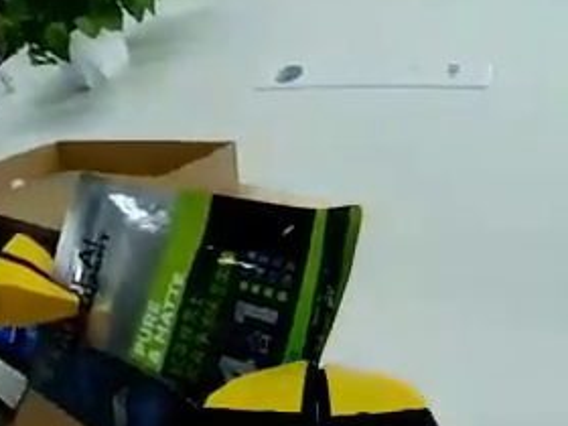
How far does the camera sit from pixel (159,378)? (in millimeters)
Its depth is about 155 millimeters.
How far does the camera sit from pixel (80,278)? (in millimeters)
Its depth is about 185 millimeters.
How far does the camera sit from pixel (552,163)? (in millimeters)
Its depth is about 309 millimeters.
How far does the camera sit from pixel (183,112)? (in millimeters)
Its depth is about 565 millimeters.
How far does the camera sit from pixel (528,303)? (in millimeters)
Its depth is about 245 millimeters.
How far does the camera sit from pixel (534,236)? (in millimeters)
Its depth is about 274 millimeters.
